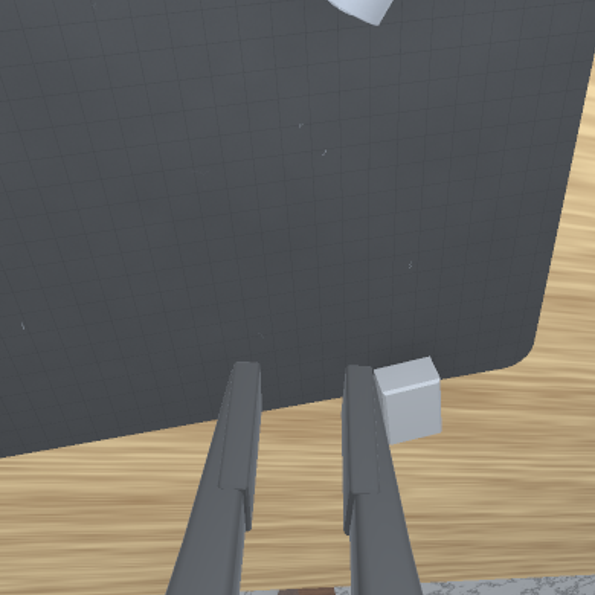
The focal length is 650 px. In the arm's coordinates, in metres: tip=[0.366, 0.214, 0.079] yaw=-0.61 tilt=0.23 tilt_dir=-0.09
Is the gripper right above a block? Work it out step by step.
Block: at (409, 400)
Spot straight below the gripper: (245, 145)
Offset right in the picture ≈ 0.074 m
Offset up in the picture ≈ -0.132 m
Picture right, in the arm's axes = (cos(yaw), sin(yaw)) = (cos(-0.61), sin(-0.61)) = (0.820, -0.573)
Picture up, in the arm's axes = (-sin(yaw), cos(yaw)) = (0.573, 0.820)
Move = offset right × picture right + offset up × picture up = 0.074 × (0.820, -0.573) + (-0.132) × (0.573, 0.820) = (-0.015, -0.151) m
Target = tip + move = (0.366, 0.214) + (-0.015, -0.151) = (0.351, 0.063) m
Length of the move = √((-0.015)² + (-0.151)²) = 0.152 m
Lined up (within 0.02 m)? 0.152 ≥ 0.02, so no
